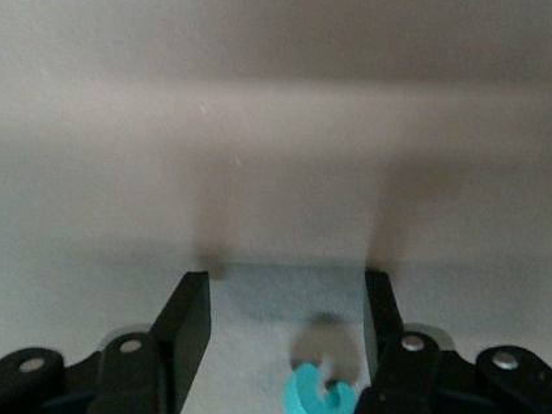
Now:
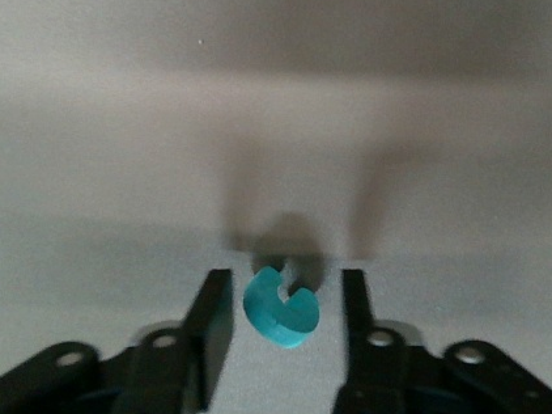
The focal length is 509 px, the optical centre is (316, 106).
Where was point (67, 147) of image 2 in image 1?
[114, 258]
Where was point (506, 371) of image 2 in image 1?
on the gripper
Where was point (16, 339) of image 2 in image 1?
out of view
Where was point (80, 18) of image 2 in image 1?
[126, 145]
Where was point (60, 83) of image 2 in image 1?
[107, 201]
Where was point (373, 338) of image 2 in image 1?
on the gripper
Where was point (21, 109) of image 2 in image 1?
[71, 225]
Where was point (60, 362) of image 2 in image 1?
on the gripper
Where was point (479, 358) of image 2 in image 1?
on the gripper
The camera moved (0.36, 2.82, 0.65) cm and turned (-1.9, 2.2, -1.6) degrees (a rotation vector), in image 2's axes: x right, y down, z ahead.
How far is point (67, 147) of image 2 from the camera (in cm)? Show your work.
Same point in image 1: (114, 258)
Lens distortion: small
Without the rotation = (114, 258) rotated by (1.9, -2.2, 1.6) degrees = (89, 236)
Disparity in y = 236 − 147 = 89 px
Pixels from centre = 236 − 106 = 130 px
Depth = (focal length × move down − pixels from centre × move ahead) / disparity = (509 × 2.82 − 130 × 0.65) / 89 = (1435.38 − 84.5) / 89 = 1350.88 / 89 = 15.2 cm
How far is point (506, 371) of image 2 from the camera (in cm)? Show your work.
Same point in image 1: it moves with the camera, so can't triangulate
Depth by eye ≈ 10.3 cm
